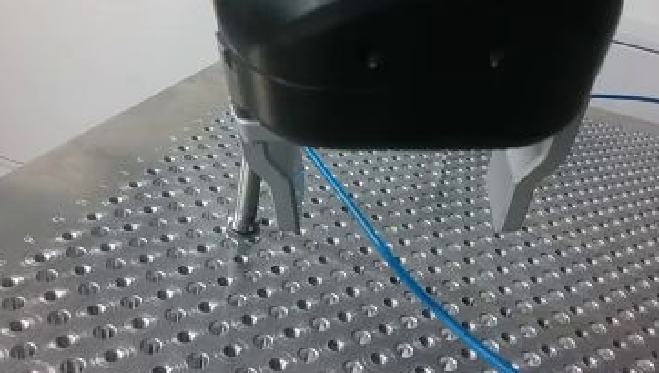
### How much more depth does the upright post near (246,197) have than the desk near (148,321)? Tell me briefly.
Around 2.4 inches deeper.

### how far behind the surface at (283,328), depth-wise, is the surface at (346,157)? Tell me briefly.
The surface at (346,157) sits 6.8 inches further back.

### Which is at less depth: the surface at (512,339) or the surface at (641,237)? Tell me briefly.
Going with the surface at (512,339).

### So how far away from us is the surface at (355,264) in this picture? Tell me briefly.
11.8 inches or so.

